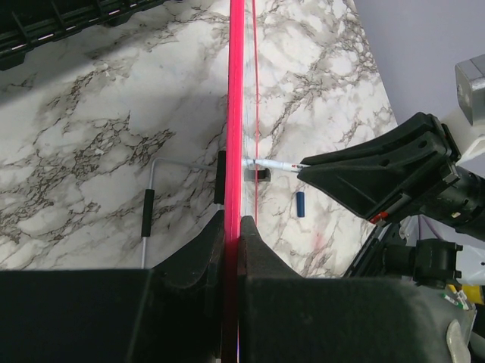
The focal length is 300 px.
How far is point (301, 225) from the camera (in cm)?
49.6
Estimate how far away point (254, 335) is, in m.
0.030
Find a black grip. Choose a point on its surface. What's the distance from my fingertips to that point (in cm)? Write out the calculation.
Where the fingertips would meet: at (231, 222), depth ≈ 14.9 cm
Black grip: at (148, 192), depth ≈ 33.9 cm
Forward = object depth - fingertip depth = 33.9 - 14.9 = 19.0 cm
Right of the fingertips ≈ -10.3 cm
Down from the fingertips ≈ -1.0 cm
Distance = sqrt(forward^2 + right^2 + down^2) = sqrt(19.0^2 + (-10.3)^2 + (-1.0)^2) = 21.6 cm
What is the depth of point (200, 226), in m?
0.378
